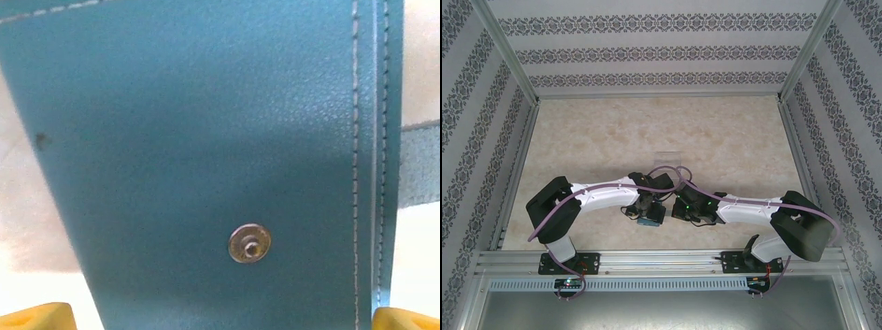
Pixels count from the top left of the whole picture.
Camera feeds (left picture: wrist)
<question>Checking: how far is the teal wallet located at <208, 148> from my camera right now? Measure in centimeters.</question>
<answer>Roughly 7 centimeters.</answer>
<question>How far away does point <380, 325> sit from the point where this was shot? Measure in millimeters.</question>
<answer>Its depth is about 86 millimeters.</answer>
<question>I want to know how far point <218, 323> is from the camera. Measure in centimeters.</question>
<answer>Estimated at 8 centimeters.</answer>
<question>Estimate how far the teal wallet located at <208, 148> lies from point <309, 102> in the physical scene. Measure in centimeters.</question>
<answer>Best guess: 2 centimeters.</answer>
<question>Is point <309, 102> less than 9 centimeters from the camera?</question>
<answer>yep</answer>
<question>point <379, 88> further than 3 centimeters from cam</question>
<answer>yep</answer>
